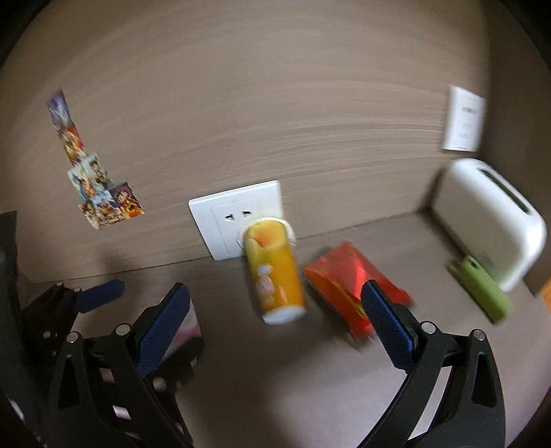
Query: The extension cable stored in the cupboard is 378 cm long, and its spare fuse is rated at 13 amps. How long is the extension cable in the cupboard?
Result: The extension cable is 378 cm long.
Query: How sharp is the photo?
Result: The picture is rather soft, with blurring on many of the objects.
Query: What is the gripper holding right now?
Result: Nothing, as far as can be seen
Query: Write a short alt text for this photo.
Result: A black and blue robot gripper reaches over a grey-brown surface with a yellow-orange cylinder, a red item and a green item near a wood-grain wall.
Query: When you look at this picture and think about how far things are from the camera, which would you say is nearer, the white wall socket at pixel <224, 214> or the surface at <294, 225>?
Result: The white wall socket at pixel <224, 214> is closest.
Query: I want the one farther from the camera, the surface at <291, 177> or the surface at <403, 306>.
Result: I think the surface at <291, 177>.
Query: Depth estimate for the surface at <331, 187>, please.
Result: 20.6 cm from the camera.
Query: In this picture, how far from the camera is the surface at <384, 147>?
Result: 18.2 cm.
